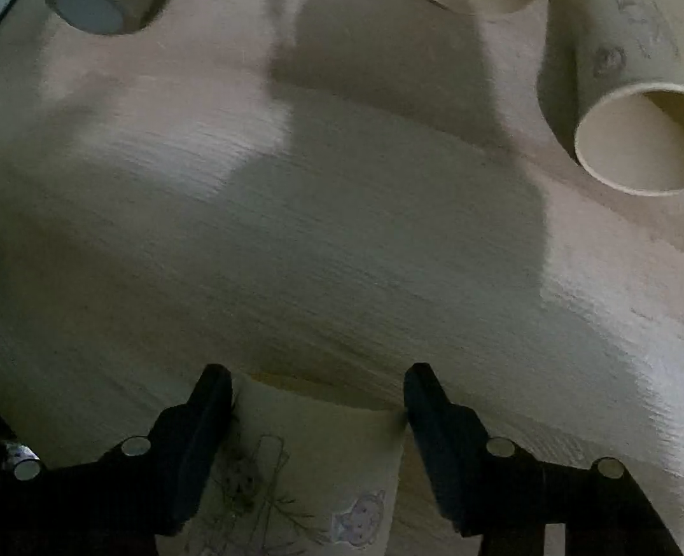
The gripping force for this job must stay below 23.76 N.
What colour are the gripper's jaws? Black
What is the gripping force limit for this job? 23.76 N
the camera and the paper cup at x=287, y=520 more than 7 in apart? No
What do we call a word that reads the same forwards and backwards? It is called a palindrome.
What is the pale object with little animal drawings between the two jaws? It looks like a cup decorated with animal drawings.
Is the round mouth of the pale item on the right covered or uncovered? Uncovered
